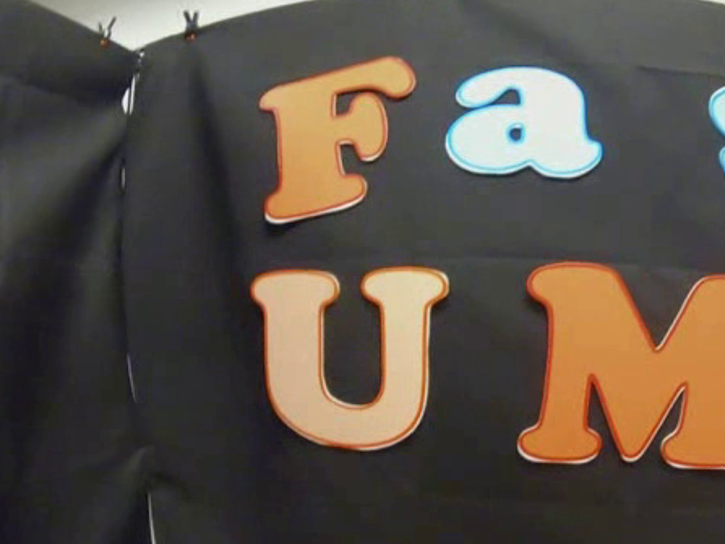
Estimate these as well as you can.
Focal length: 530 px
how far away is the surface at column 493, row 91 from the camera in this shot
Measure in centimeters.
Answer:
76.6 centimeters.
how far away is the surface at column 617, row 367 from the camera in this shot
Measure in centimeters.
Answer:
61.2 centimeters.
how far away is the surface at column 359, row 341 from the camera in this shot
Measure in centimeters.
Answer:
78.0 centimeters.
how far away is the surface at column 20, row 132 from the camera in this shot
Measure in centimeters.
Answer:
75.0 centimeters.
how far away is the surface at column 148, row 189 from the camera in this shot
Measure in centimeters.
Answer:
98.2 centimeters.
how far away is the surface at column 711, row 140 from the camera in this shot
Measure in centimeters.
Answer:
62.3 centimeters.
